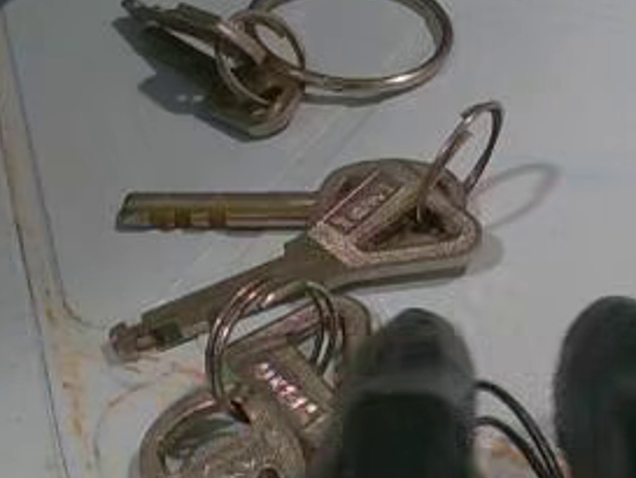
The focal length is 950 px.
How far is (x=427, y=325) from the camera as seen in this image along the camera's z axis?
0.125 metres

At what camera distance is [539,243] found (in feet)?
0.488

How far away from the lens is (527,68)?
183mm

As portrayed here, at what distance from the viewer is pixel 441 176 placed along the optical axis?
5.98 inches

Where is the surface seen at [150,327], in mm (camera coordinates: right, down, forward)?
(-23, 13, 138)

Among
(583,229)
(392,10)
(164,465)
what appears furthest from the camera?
(392,10)

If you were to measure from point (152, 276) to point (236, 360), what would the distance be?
1.03 inches

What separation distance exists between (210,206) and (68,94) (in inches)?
1.77

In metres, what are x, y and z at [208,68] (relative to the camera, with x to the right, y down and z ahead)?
(-0.020, -0.032, 0.185)

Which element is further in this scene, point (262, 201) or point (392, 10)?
point (392, 10)

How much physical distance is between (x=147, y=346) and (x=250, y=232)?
0.086ft

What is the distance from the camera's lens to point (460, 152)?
166 mm

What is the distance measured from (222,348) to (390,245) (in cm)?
3.0

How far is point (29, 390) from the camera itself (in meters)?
0.137

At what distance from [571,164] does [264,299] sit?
0.060m

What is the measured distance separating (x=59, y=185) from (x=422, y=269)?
0.063 metres

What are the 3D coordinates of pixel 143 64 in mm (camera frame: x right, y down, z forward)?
(-32, -33, 187)

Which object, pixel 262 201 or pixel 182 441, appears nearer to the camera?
pixel 182 441

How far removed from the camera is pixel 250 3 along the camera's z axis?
0.196m

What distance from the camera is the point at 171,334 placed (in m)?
0.138

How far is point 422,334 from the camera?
119 mm

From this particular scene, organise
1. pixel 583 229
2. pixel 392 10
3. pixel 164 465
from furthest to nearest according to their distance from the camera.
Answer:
pixel 392 10
pixel 583 229
pixel 164 465

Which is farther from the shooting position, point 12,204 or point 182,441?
point 12,204
